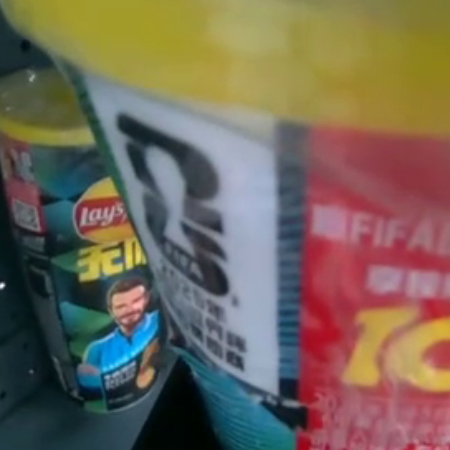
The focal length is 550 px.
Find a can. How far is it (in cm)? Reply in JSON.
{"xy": [85, 263], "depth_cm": 26.5}
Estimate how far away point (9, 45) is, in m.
0.251
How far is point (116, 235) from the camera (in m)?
0.264
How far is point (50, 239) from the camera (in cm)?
25.1
